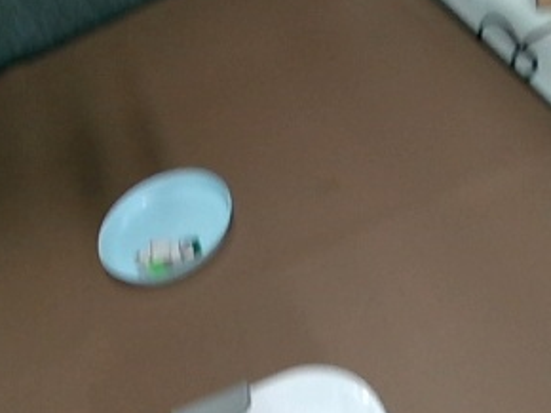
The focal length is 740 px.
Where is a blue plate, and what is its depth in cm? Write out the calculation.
Position in the image: (164, 229)
Endpoints: (101, 260), (228, 196)
Span in pixels = √((228 − 101)² + (260 − 196)²) = 142 px
Real span ≈ 18.3 cm
Depth = focal length × real span ÷ span in pixels = 740 × 18.3 ÷ 142 = 95.4 cm
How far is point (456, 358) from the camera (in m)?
0.712
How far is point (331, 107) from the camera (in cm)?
103.9
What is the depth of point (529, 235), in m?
0.786
